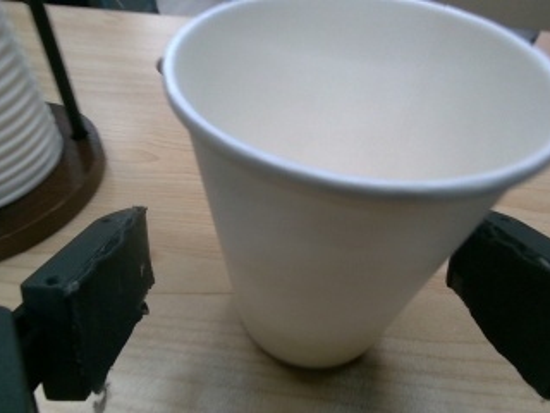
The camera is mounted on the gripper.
How far does the camera sit from the point at (476, 336), in centimeters? Leave out the unit.
12.7
I'd like the distance from the camera to the point at (483, 369). Use centimeters. Leave out the unit.
12.0
How far from the camera would you say the point at (303, 124) is, in centimeters? Leave out the unit.
11.2
Give the 3D distance separating the point at (458, 59) and the point at (186, 133). Use centimeters. Leave out the unit.
14.7
Let me know the depth of the point at (521, 331). Use centimeters. Leave out the unit.
6.7
Need the closer of the point at (186, 133) and the point at (458, 59) to the camera.
point at (458, 59)
